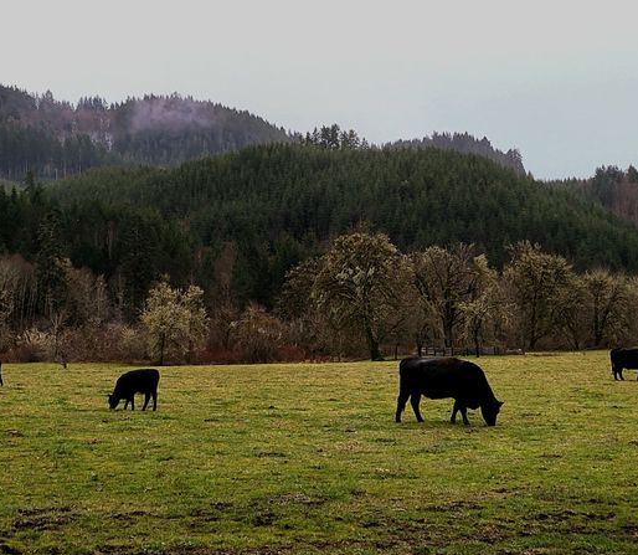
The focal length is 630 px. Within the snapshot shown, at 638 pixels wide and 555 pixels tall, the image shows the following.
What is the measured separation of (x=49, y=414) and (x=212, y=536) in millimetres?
19134

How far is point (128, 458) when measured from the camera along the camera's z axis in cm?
2125

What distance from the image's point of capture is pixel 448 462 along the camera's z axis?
2071cm

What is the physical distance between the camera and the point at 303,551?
42.8 feet

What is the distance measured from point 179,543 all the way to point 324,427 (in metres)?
14.2

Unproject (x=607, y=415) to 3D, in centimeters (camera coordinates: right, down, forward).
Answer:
(1335, 637, 2974)

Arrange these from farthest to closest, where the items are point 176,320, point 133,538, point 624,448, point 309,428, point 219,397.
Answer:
point 176,320 → point 219,397 → point 309,428 → point 624,448 → point 133,538

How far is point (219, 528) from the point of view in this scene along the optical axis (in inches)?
575

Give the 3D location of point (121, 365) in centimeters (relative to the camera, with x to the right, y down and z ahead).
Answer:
(-2104, 937, 6710)

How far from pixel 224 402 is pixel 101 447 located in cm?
1216

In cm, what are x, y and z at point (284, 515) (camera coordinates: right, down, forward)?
(-82, 570, 1541)

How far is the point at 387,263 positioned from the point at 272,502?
59698 mm

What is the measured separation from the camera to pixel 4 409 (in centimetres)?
3148

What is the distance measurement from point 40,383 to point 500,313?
54.5 meters

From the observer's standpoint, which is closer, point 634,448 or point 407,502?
point 407,502

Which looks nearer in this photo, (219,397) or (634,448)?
(634,448)

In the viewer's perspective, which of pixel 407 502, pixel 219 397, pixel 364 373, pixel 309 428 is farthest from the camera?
pixel 364 373

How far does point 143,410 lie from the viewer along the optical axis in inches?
1251

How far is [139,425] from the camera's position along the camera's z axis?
27.4 metres

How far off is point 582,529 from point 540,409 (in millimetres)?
17537

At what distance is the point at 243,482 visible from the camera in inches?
725

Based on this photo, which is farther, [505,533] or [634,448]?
[634,448]

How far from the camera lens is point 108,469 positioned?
64.5ft
